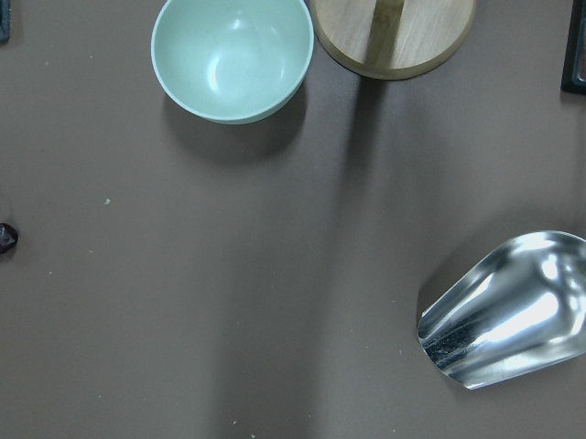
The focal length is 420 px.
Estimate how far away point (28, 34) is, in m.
0.424
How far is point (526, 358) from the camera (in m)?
0.326
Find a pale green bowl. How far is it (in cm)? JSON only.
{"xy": [231, 58], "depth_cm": 39.2}
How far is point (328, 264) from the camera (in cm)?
36.9
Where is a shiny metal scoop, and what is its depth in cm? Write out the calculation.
Location: (507, 322)
Edge pixels: (490, 254), (529, 372)
Apparent span = √((529 − 490)² + (372 − 254)²) = 124 px
True span ≈ 9.5 cm
Depth = focal length × true span / apparent span = 420 × 9.5 / 124 = 32.2 cm
